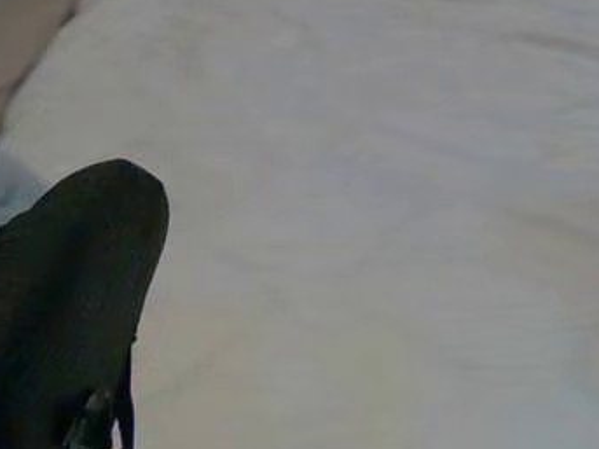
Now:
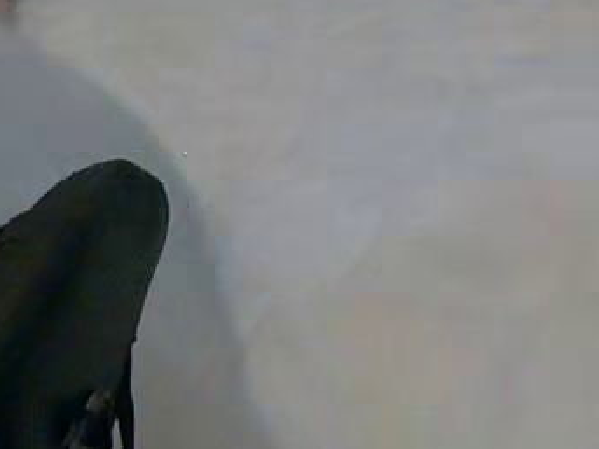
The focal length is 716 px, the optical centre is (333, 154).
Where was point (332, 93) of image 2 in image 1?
[295, 151]
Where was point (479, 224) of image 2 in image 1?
[324, 383]
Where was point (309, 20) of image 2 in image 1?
[331, 50]
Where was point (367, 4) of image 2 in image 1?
[397, 45]
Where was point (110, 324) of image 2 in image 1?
on the gripper
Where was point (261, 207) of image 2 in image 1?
hidden
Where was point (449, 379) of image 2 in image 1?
out of view
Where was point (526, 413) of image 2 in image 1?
out of view
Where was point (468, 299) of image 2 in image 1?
out of view
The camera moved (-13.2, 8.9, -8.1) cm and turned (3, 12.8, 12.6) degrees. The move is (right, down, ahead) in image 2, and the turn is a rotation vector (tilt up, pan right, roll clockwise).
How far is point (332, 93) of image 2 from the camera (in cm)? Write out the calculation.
Same point in image 1: (295, 151)
Lens distortion: small
Without the rotation = (295, 151) rotated by (-3, -12.8, -12.6) degrees = (136, 216)
Parallax in x = 136 − 332 = -196 px
Pixels from centre = 136 − 333 = -197 px
Depth = (focal length × move right − pixels from centre × move ahead) / parallax = (716 × (-13.2) − (-197) × (-8.1)) / (-196) = (-9451.2 − 1595.7) / (-196) = -11046.9 / (-196) = 56.4 cm
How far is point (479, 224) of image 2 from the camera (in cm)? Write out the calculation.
Same point in image 1: (324, 383)
Lens distortion: small
Without the rotation = (324, 383) rotated by (-3, -12.8, -12.6) degrees = (218, 444)
Parallax in x = 218 − 479 = -261 px
Pixels from centre = 218 − 333 = -115 px
Depth = (focal length × move right − pixels from centre × move ahead) / parallax = (716 × (-13.2) − (-115) × (-8.1)) / (-261) = (-9451.2 − 931.5) / (-261) = -10382.7 / (-261) = 39.8 cm
